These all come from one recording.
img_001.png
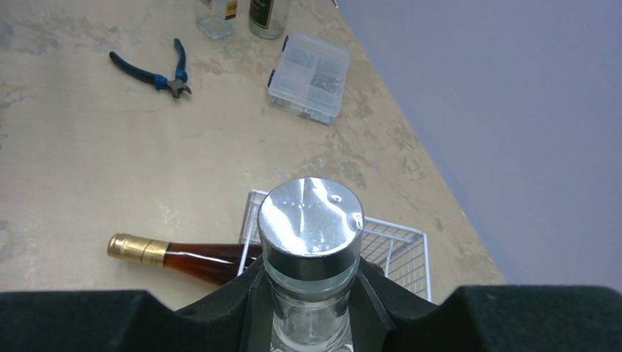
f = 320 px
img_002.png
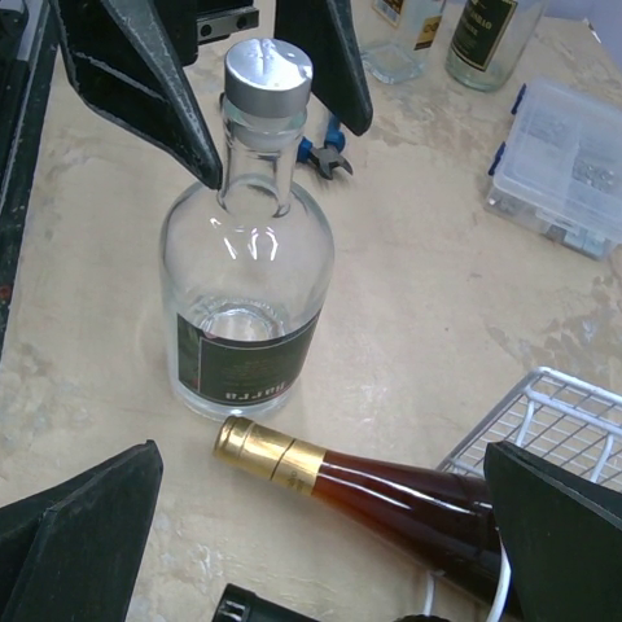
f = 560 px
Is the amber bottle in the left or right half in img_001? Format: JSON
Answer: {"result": "left"}
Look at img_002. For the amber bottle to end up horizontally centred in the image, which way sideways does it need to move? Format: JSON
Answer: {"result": "left"}
